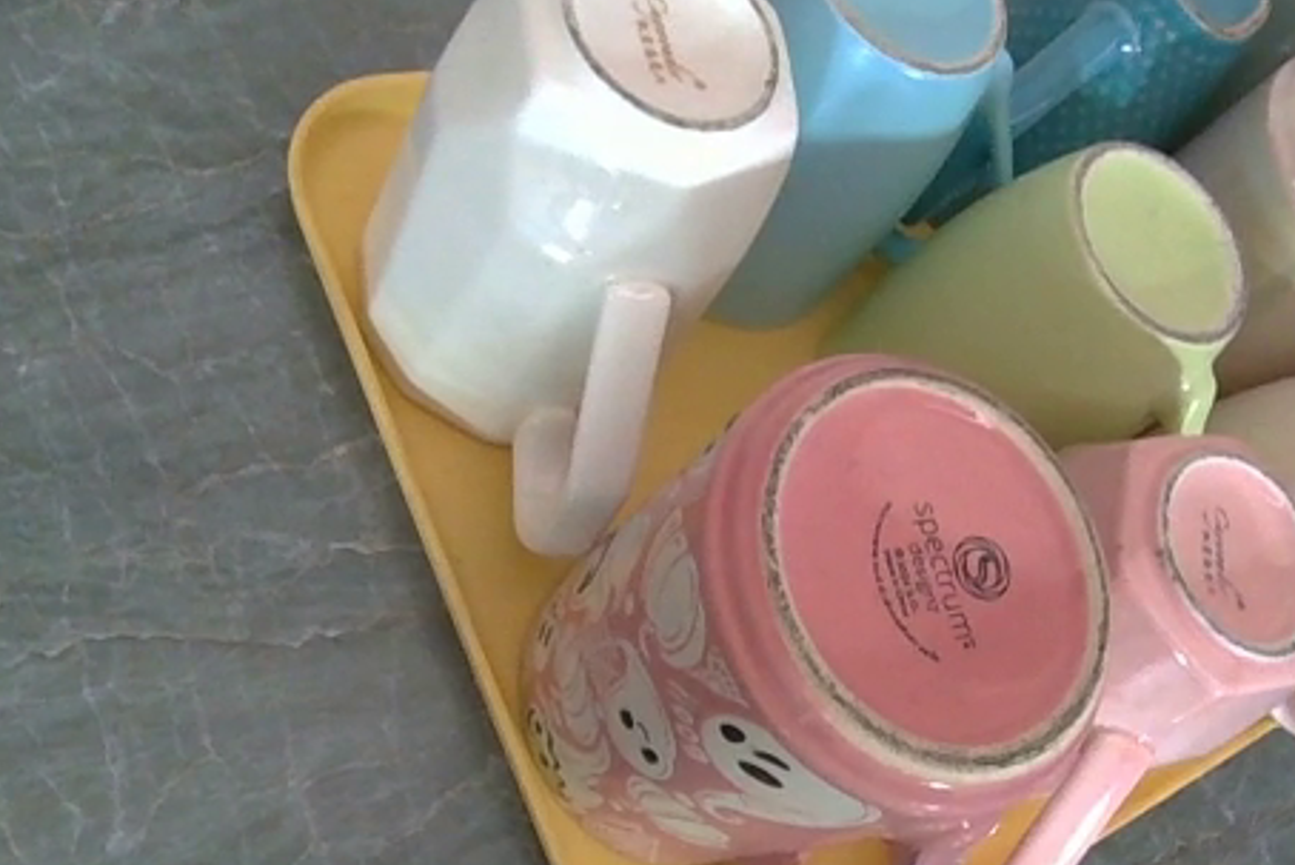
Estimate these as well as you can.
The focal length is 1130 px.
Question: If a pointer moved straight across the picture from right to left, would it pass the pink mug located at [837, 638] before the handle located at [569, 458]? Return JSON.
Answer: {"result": "yes"}

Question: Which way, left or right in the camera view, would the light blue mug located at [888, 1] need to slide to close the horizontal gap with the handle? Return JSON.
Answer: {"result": "left"}

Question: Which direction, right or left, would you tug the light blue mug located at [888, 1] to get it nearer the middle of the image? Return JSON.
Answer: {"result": "left"}

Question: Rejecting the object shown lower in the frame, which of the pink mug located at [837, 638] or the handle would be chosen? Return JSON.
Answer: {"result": "the handle"}

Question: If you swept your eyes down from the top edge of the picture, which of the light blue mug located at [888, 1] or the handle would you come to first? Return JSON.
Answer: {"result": "the light blue mug"}

